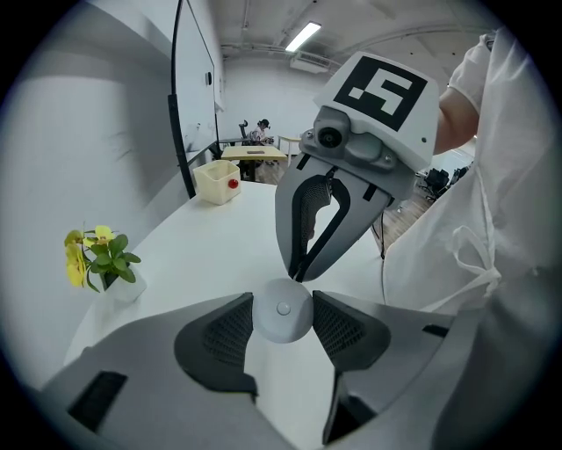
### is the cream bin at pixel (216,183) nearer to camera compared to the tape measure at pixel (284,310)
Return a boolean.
false

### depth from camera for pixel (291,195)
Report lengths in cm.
Depth: 12.7 centimeters.

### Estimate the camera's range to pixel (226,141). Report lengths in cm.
Its depth is about 227.0 centimeters.

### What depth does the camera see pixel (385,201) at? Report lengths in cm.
Looks like 10.0 centimeters.

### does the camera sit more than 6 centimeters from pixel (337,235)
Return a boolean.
true

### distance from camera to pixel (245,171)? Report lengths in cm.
Somewhere near 216.4 centimeters.

